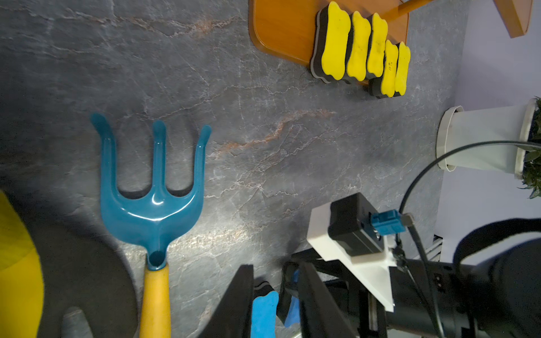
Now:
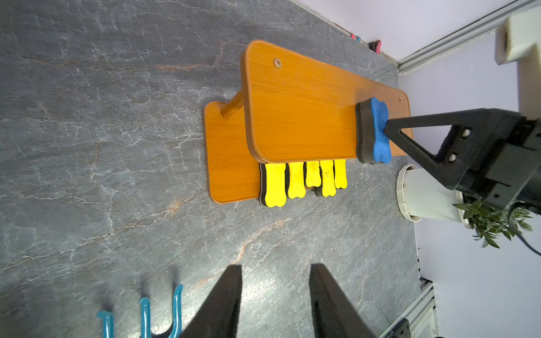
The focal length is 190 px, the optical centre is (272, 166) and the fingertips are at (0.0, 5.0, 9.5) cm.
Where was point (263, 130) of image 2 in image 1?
out of view
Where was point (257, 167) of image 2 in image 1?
[313, 18]
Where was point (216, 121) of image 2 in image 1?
out of view
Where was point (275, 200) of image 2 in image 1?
[332, 68]
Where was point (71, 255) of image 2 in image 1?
[49, 27]
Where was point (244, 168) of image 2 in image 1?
[298, 13]
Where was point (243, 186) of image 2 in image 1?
[294, 37]
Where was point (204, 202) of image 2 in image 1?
[242, 39]
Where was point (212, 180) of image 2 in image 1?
[258, 8]
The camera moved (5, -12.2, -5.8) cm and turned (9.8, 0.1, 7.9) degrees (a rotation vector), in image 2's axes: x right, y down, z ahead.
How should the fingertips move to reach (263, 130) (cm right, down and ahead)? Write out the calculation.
In image 1: out of view, so can't triangulate
Depth ≈ 15.1 cm
Right of the camera ≈ -0.7 cm
Down from the camera ≈ -2.7 cm
Offset = (right, down, depth) - fingertips = (-0.7, -2.7, 15.1) - (0.0, 5.0, 9.5) = (-0.7, -7.7, 5.6) cm
Would the fingertips close on that exact spot? no
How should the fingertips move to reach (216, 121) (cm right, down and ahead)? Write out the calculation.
In image 1: out of view, so can't triangulate
Depth ≈ 27.0 cm
Right of the camera ≈ -7.9 cm
Down from the camera ≈ -6.0 cm
Offset = (right, down, depth) - fingertips = (-7.9, -6.0, 27.0) - (0.0, 5.0, 9.5) = (-7.9, -11.0, 17.5) cm
Would the fingertips close on that exact spot? no
